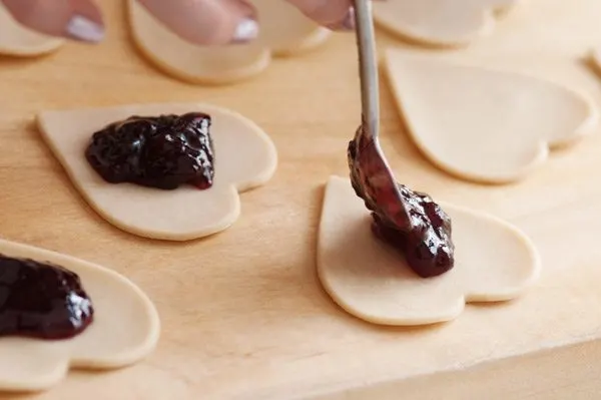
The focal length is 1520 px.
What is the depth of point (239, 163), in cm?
44.4
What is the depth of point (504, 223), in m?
0.439
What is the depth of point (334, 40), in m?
0.508
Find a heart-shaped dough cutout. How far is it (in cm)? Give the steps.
Position in the image: (154, 204)
Opposite edges: (54, 153), (264, 181)
Apparent size = sqrt((264 - 54)^2 + (181 - 153)^2) = 212 px
True size ≈ 6.0 cm
Depth = focal length * true size / apparent size = 1520 * 6.0 / 212 = 43.0 cm
